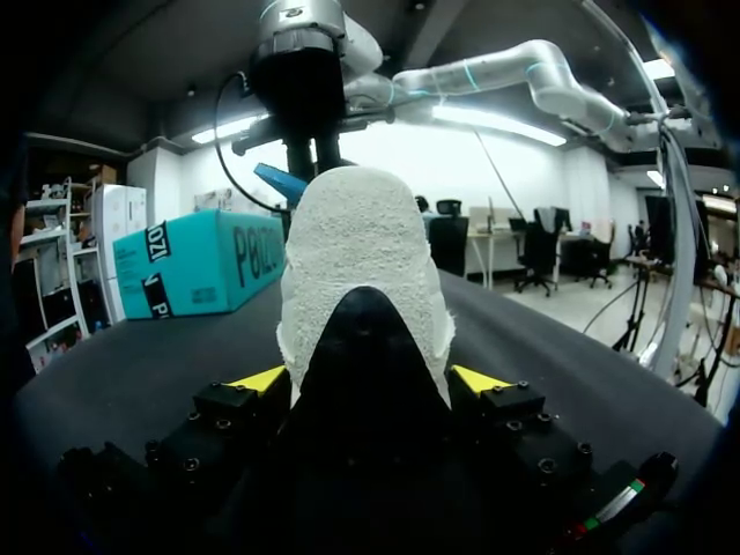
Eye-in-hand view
**The spot at x=539, y=354 is how far from the camera?**
6.0 in

**What's the distance to the spot at x=334, y=265 from the camera position?**
3.4 in

**What's the camera depth reading for the spot at x=190, y=227?**
11.3 in

